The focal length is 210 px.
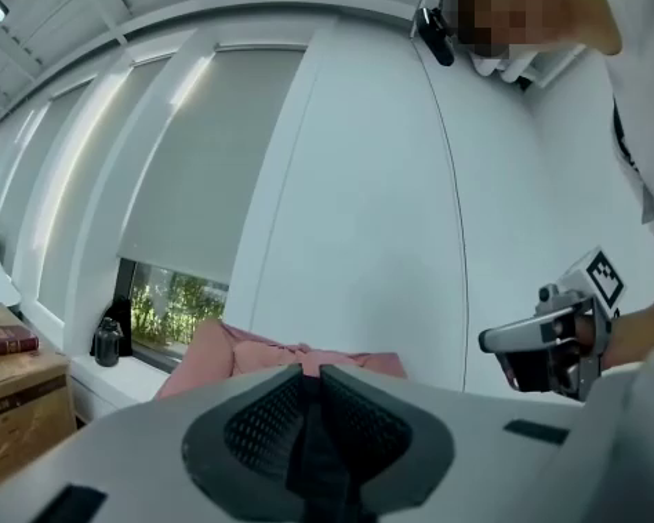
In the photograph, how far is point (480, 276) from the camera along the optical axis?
0.73 meters

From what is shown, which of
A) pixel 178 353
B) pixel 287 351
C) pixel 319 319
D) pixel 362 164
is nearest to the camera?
pixel 287 351

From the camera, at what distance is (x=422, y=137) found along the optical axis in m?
0.80

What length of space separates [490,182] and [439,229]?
0.40m

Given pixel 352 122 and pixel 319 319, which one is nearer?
pixel 319 319

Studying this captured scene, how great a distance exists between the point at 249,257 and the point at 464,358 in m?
0.88

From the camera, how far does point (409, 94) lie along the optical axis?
833mm

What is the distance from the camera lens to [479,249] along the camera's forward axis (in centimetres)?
74.2

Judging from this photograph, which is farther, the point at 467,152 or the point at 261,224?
the point at 467,152

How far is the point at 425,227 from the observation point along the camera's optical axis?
0.74 m

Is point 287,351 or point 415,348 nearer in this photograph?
point 287,351

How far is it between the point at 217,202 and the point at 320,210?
51.6cm

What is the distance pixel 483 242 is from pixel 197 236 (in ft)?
4.05

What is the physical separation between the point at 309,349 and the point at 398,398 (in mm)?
634

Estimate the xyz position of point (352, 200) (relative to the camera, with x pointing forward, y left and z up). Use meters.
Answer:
(0.740, -0.094, 0.221)

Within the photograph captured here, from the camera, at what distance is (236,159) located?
0.91m

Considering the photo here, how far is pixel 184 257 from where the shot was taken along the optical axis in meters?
0.83

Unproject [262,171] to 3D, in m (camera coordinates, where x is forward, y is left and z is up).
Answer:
(0.716, 0.236, 0.336)

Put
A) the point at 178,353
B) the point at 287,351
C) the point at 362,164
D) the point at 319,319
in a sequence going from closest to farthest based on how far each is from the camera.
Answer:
the point at 287,351 → the point at 319,319 → the point at 362,164 → the point at 178,353

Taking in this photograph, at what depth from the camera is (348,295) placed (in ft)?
2.28

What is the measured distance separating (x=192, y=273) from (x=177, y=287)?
335 mm

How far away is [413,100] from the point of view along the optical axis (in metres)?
0.83

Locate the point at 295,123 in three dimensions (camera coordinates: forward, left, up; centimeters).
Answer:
(75.5, 12.1, 56.8)
